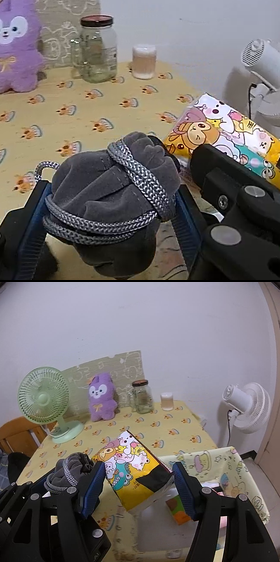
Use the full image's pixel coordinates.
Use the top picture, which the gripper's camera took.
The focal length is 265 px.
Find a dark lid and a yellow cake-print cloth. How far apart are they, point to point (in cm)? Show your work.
Dark lid: pixel (97, 22), depth ≈ 52.1 cm
Yellow cake-print cloth: pixel (22, 128), depth ≈ 43.7 cm
Gap in the image plane ≈ 24.9 cm
Depth gap = 52.1 − 43.7 = 8.4 cm
Total distance = √(gap in the image plane² + depth gap²) = √(24.9² + 8.4²) = 26.3 cm
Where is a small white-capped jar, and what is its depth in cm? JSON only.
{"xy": [145, 61], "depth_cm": 58.6}
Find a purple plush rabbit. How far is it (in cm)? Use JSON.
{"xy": [12, 42], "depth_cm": 51.0}
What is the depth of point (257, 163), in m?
0.106
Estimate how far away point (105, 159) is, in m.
0.104
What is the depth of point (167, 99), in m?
0.518
